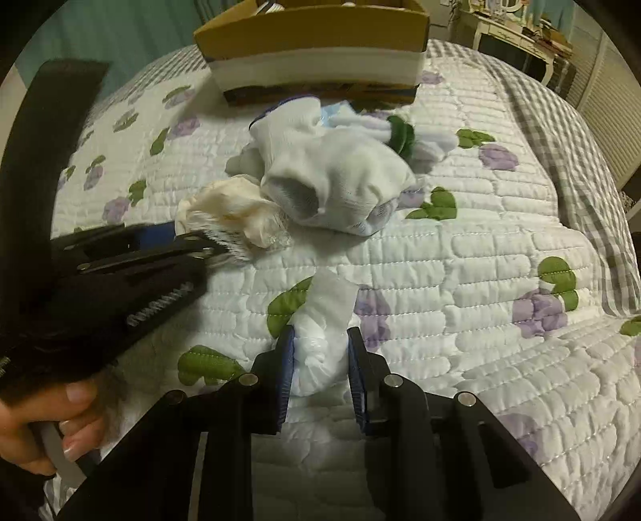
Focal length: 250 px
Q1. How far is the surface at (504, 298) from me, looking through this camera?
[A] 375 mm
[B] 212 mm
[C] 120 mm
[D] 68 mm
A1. C

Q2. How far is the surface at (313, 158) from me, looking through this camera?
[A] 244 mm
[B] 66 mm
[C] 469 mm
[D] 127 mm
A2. D

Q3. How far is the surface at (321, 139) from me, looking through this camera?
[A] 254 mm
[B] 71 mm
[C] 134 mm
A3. C

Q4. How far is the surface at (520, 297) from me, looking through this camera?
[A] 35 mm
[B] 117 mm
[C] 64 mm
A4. B

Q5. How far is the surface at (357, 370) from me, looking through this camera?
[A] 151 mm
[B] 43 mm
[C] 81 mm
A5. C

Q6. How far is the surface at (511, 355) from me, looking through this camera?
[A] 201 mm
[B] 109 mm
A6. B

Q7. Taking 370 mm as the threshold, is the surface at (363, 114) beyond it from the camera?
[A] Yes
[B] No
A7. B

